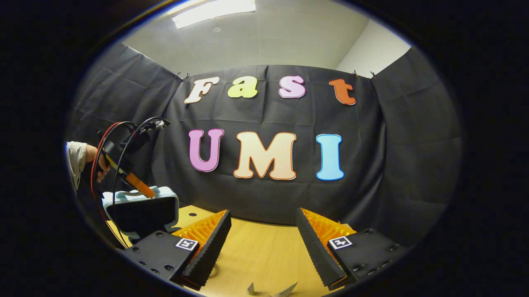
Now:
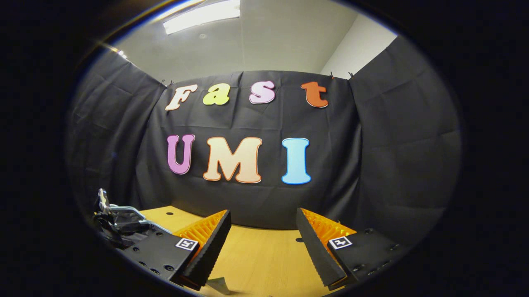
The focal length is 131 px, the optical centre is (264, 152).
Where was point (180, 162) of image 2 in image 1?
[206, 159]
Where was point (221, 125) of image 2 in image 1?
[251, 119]
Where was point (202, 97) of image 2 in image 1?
[227, 90]
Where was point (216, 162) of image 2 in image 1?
[248, 158]
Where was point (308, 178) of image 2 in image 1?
[341, 174]
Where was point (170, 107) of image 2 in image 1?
[189, 99]
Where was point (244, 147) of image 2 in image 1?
[278, 143]
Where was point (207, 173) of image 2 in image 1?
[238, 170]
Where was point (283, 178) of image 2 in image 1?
[318, 174]
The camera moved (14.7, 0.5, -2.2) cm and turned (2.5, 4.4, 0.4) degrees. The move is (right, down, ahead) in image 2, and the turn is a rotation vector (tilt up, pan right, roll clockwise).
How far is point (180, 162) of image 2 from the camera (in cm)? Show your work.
In image 1: (206, 159)
Lens distortion: too large to triangulate
Estimated depth ≈ 78.5 cm
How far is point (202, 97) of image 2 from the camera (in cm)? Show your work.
In image 1: (227, 90)
Lens distortion: too large to triangulate
Estimated depth ≈ 92.2 cm
